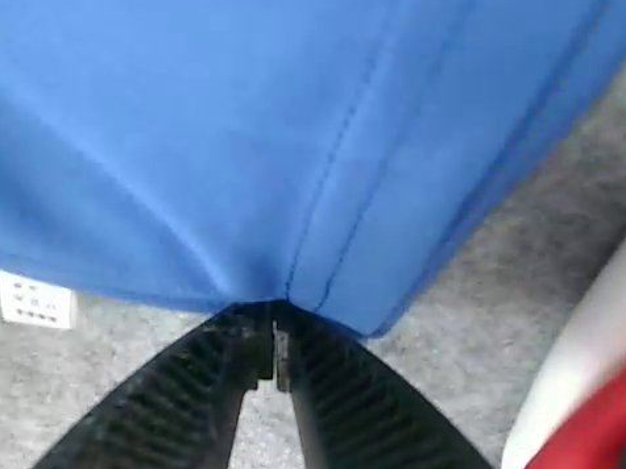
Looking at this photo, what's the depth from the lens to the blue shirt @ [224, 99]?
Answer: 4.0 inches
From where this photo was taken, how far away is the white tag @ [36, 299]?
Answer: 5.5 inches
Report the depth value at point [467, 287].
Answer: 4.8 inches
